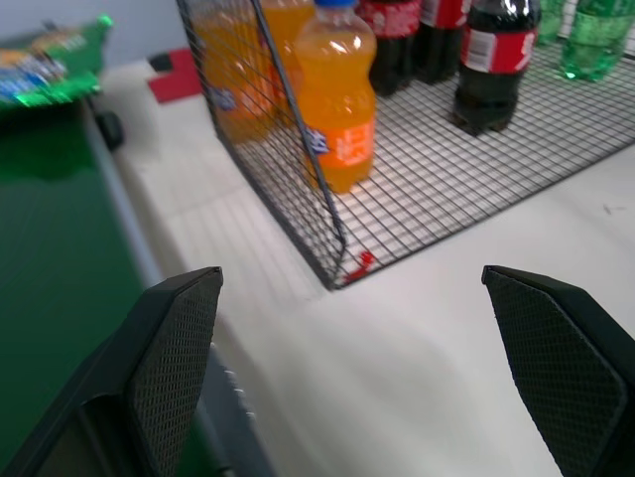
Q1. how far is it the point at (466, 46) to the bag at (50, 69)
I need it in cm. Return JSON.
A1. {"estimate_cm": 36.5}

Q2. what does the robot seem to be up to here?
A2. probably handling drinks or snacks

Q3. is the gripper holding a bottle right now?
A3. no, there's nothing between its fingers.

Q4. How far back from the lens is the point at (618, 156), in cm? Return JSON.
A4. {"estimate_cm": 34.1}

Q5. distance between the point at (377, 184) and the point at (302, 288), in cm? Return JSON.
A5. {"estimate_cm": 12.6}

Q6. Which of the bag at (50, 69) and the point at (302, 288) is at the greater distance from the camera? Return JSON.
A6. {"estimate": "bag at (50, 69)"}

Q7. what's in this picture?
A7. a gripper's two dark fingers are over a pale surface, with a black wire basket of soda bottles ahead and a shiny green packet on a green surface to the left.

